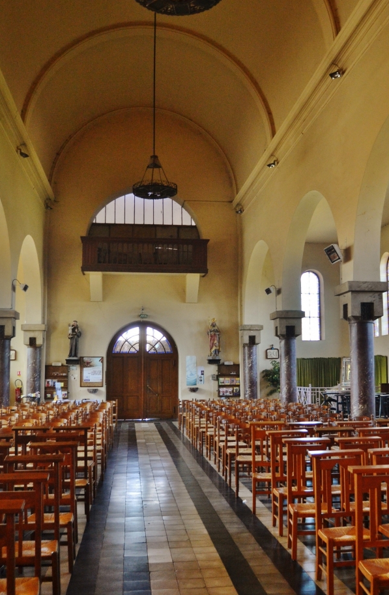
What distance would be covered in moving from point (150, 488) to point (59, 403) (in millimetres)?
7535

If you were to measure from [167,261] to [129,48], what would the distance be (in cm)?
645

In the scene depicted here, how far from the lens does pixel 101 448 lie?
900 cm

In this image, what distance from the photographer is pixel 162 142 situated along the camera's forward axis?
67.1 ft

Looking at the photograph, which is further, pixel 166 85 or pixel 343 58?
pixel 166 85

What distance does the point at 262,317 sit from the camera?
2206 centimetres

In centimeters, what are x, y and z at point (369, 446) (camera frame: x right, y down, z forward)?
(158, 134, 510)

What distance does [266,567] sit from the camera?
4663 mm

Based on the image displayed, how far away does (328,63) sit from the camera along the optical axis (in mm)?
10845

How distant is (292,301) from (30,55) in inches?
339

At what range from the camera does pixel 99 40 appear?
48.9 ft

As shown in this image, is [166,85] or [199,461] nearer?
[199,461]

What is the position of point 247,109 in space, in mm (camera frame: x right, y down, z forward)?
(1526, -5341, 16467)

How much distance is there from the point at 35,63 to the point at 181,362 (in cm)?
1066

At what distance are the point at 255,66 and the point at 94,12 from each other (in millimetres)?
4092

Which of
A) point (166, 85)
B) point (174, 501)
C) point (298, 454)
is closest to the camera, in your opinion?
point (298, 454)

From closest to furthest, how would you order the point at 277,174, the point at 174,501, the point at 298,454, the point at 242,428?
the point at 298,454, the point at 174,501, the point at 242,428, the point at 277,174

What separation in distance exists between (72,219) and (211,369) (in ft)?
23.4

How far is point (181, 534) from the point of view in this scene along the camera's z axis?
5.72 meters

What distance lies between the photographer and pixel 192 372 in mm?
20170

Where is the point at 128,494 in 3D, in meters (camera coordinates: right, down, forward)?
(-0.89, 2.65, 7.66)

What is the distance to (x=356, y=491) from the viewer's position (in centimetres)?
354

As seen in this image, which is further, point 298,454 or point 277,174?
point 277,174
